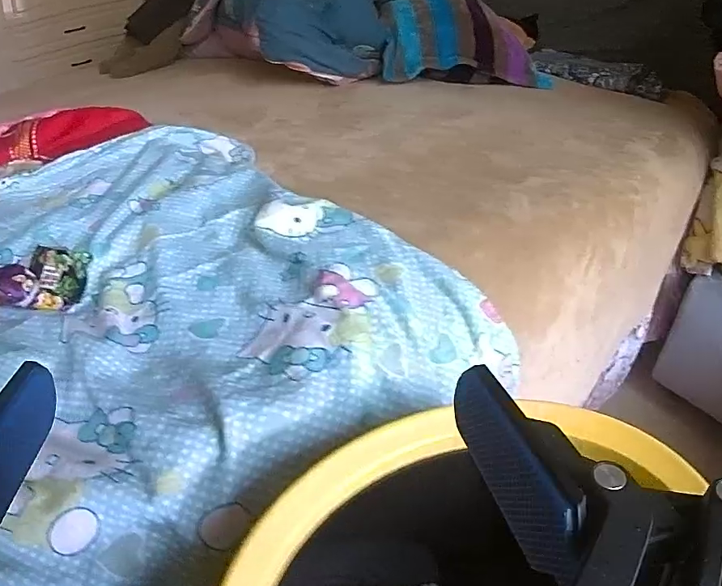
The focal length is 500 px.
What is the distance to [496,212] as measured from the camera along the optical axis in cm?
54.4

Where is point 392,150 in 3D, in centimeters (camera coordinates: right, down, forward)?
(5.0, -20.6, 71.2)

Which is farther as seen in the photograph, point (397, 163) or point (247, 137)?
point (247, 137)

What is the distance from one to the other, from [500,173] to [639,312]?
34.1cm

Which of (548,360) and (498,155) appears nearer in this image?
(548,360)

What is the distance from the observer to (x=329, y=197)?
58.7 cm

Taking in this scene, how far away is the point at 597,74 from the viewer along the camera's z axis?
110.0cm

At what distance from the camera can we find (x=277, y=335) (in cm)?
35.2

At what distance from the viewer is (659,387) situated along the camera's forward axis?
881 mm

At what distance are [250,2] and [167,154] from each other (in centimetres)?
75.9

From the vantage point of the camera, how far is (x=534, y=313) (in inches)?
18.13

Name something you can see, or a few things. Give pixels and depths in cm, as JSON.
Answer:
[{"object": "bed", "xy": [503, 188], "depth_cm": 59.5}, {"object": "yellow-rimmed bin", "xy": [267, 525], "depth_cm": 21.7}]

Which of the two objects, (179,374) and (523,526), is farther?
(179,374)

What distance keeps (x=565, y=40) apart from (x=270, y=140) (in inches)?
42.15

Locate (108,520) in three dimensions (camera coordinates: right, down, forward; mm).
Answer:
(-132, 133, 232)

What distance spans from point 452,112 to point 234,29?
0.873m

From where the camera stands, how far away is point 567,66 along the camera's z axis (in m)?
1.155

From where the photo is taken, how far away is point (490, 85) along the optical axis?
105.9cm
